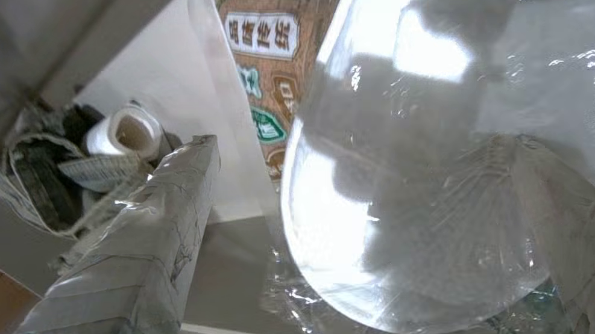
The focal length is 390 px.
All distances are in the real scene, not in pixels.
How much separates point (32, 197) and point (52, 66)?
14.5 cm

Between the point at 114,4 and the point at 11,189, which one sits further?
the point at 11,189

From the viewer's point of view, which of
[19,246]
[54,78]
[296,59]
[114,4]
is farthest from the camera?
[19,246]

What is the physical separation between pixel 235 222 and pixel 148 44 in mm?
243

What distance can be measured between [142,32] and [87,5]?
5.6 cm

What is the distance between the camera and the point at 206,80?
1.150ft

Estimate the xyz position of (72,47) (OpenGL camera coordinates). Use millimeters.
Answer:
(-222, 119, -410)

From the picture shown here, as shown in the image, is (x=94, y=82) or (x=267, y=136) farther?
(x=94, y=82)

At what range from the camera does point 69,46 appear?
0.410m

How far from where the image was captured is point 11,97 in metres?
0.551

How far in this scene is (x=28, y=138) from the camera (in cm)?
43.0

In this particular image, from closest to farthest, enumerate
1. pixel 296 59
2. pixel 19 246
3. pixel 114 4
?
pixel 296 59, pixel 114 4, pixel 19 246

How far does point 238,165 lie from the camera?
425 mm

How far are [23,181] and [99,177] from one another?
69 mm

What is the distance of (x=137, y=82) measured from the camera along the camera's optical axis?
0.406 metres

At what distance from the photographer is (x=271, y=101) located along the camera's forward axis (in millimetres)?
239

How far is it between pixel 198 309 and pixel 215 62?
249mm

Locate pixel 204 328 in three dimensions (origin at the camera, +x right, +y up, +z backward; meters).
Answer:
(-0.088, -0.156, -0.380)

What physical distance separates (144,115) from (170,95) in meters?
0.060

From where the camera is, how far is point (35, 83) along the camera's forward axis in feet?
1.633

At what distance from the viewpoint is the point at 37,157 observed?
1.444 ft

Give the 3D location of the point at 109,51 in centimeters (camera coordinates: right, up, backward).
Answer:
(-17.7, 10.9, -38.7)
